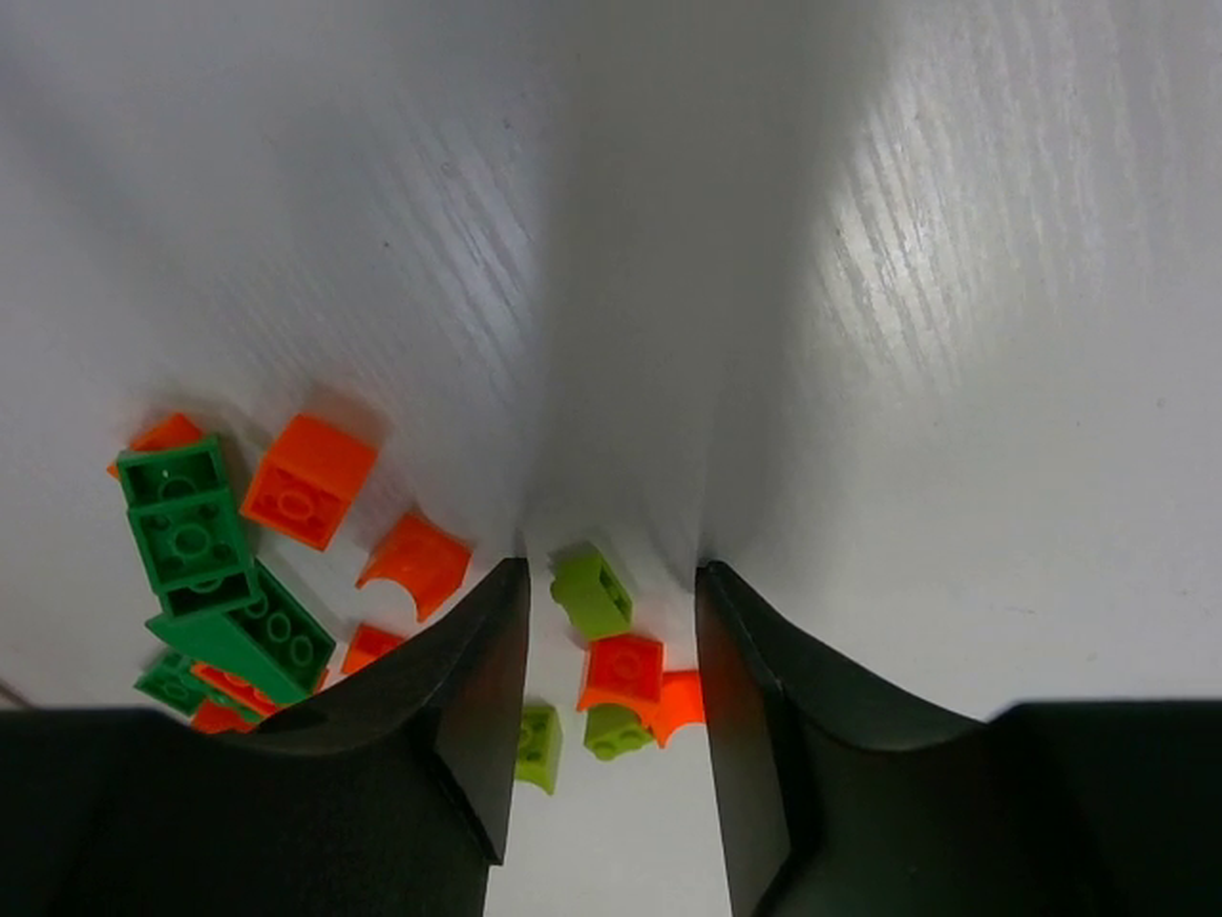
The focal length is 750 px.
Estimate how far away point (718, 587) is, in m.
0.128
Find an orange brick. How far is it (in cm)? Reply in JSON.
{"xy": [312, 472], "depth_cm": 12.4}
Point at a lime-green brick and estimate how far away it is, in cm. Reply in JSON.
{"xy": [541, 740], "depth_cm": 17.6}
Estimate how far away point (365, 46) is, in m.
0.096
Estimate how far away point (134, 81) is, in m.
0.101
